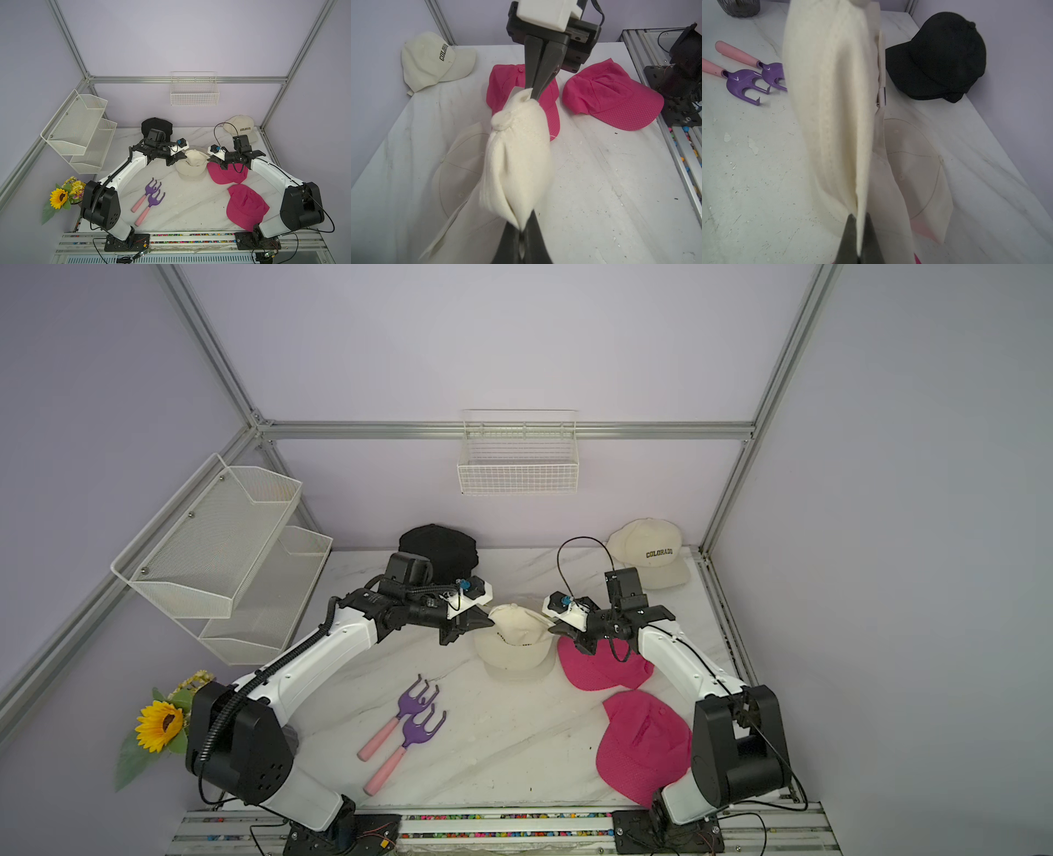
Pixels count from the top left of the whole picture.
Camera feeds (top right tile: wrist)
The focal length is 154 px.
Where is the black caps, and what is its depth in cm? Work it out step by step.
Position in the image: (942, 55)
Opposite edges: (918, 31), (963, 93)
Span in the image = √((963 - 918)² + (93 - 31)²) = 77 px
True span ≈ 18.6 cm
Depth = focal length · true span / span in the image = 154 · 18.6 / 77 = 37.2 cm
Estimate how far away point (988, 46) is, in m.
0.402
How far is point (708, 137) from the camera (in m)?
0.268
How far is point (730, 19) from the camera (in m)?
0.429
